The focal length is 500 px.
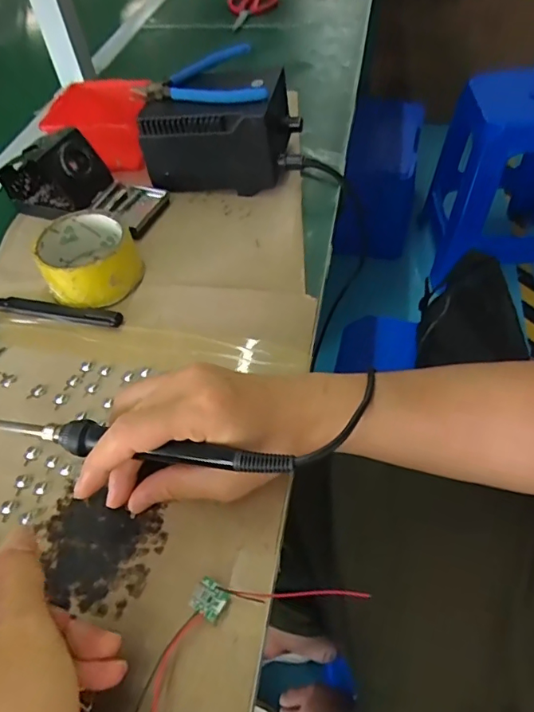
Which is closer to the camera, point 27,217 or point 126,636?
point 126,636

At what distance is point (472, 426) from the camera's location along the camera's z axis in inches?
13.35

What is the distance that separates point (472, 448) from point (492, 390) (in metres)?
0.04

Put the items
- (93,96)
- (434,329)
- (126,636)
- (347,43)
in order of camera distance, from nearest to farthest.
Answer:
1. (126,636)
2. (93,96)
3. (434,329)
4. (347,43)

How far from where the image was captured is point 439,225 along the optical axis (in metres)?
1.57

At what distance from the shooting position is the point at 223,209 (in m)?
0.53

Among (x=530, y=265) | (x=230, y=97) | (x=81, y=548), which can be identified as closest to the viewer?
(x=81, y=548)

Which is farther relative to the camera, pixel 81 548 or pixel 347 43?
pixel 347 43

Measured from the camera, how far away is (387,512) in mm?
434

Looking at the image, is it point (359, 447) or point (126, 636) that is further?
point (359, 447)

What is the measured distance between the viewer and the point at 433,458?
1.163ft

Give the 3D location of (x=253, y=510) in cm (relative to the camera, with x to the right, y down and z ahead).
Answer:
(-0.9, 10.0, 32.3)

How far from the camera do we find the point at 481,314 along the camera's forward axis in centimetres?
70.0

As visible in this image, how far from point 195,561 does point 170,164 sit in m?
0.41

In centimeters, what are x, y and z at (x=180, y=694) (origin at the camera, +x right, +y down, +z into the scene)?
(-4.7, 18.2, 27.0)

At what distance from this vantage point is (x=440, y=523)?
0.42 metres

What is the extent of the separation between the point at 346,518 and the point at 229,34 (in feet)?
2.68

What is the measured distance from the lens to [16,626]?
0.719ft

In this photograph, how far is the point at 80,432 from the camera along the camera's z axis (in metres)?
0.30

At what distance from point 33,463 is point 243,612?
0.595 ft

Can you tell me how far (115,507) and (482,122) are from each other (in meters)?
1.24

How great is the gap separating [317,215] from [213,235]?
0.12 metres

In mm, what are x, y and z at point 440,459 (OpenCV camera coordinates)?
(122, 73, 355)
